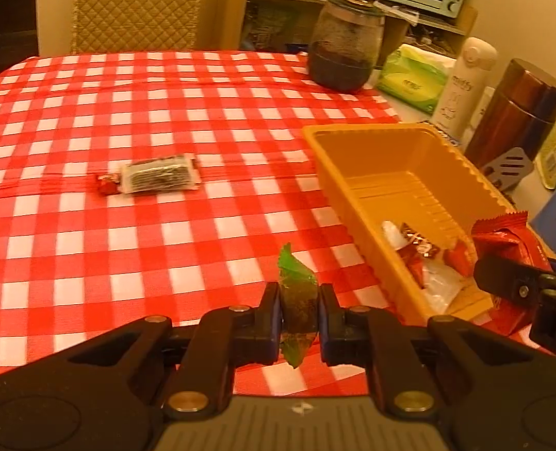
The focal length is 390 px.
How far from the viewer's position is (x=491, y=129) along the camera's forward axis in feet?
1.672

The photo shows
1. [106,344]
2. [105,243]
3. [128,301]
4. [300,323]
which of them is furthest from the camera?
[105,243]

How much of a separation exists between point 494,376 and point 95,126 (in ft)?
1.677

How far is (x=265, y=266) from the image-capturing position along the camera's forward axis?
0.358 m

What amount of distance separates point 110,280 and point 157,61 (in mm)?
457

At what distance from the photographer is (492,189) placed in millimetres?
411

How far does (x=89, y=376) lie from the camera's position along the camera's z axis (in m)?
0.066

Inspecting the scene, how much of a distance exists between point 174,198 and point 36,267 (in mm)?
162

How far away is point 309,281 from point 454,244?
1.167 feet

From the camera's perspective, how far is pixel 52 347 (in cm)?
25.7

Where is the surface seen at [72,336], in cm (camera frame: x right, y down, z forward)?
(-16.5, 9.1, 26.9)

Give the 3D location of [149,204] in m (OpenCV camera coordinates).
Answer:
(-0.133, -0.020, 0.382)

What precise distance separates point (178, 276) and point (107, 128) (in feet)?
0.823

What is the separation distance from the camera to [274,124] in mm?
531

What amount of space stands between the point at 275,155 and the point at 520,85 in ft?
1.206

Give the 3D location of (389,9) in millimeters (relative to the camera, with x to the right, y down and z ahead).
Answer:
(369, -728, 1110)

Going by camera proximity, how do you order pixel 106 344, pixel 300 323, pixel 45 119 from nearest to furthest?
pixel 106 344, pixel 300 323, pixel 45 119

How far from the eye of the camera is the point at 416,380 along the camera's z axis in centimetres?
6.6

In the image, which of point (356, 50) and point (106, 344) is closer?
point (106, 344)

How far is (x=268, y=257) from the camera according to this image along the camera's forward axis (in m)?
0.367

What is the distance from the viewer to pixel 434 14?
3.995ft

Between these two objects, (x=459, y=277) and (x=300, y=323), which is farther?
(x=459, y=277)

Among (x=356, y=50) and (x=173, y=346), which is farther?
(x=356, y=50)
